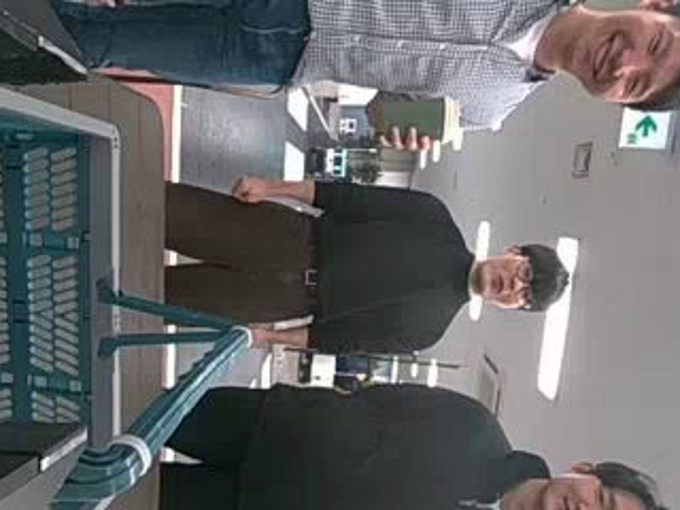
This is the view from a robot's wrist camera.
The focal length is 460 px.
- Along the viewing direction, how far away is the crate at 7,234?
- 349 millimeters
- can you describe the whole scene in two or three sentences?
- the view is turned on its side and shows three people in a room with a pale ceiling and bright strip lights. one wears a checked shirt and holds a cup, while the other two are in dark tops. a teal slotted basket with a handle sits in the foreground on a brown surface.
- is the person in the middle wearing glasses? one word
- yes
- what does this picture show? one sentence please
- it's a sideways view of three people standing in an indoor space, with a teal basket-like thing and its handle close to the camera.
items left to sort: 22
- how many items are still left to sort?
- there are 22 items left to sort.
